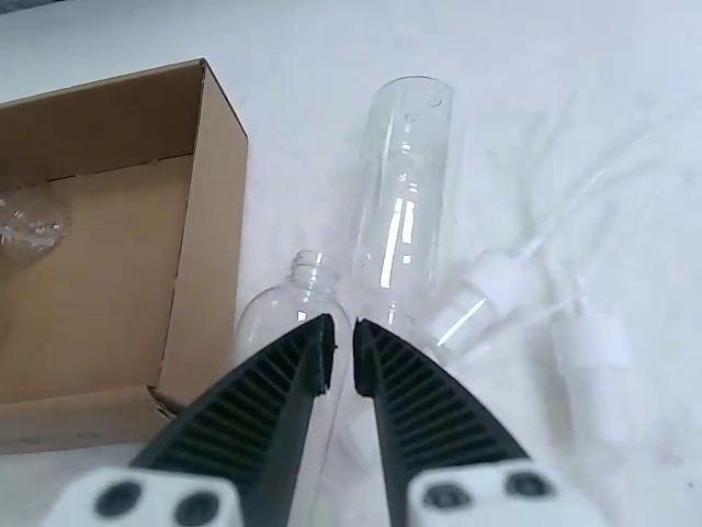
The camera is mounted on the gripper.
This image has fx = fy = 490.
The distance from the camera to the spot at 207,193 is 212 millimetres.
In camera coordinates, the spot at 192,268 has a depth of 188 millimetres.
Looking at the spot at 375,194 and the spot at 89,46, the one further back is the spot at 89,46.
Between the spot at 59,464 and the spot at 600,73, the object deeper in the scene is the spot at 600,73.
Looking through the camera, the spot at 253,284 is about 231 millimetres away.
